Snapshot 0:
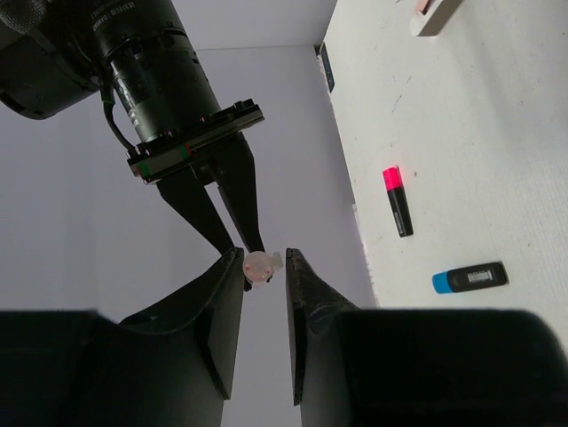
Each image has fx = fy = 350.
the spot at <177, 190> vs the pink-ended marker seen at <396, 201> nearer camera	spot at <177, 190>
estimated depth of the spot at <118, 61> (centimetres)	20
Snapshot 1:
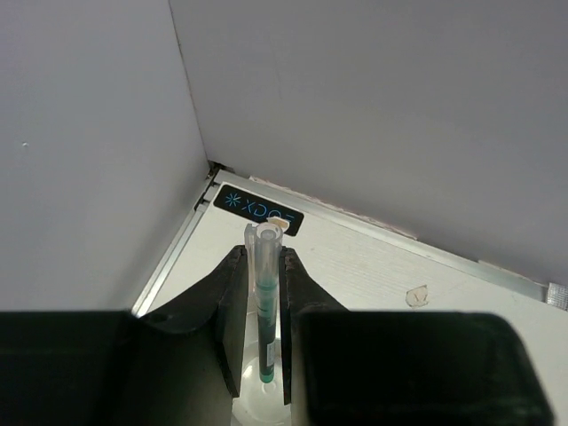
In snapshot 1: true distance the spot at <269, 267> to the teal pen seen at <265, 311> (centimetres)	3
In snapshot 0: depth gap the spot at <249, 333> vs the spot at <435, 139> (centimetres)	21
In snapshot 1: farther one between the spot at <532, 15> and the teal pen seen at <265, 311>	spot at <532, 15>
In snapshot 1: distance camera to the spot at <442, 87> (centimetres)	26
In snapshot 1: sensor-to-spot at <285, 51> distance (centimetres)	29
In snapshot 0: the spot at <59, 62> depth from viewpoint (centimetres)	21
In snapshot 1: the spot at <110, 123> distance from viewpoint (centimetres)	28
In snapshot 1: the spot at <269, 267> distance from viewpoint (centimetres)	14
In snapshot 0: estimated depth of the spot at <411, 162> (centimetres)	49
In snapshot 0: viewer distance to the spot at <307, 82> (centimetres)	81
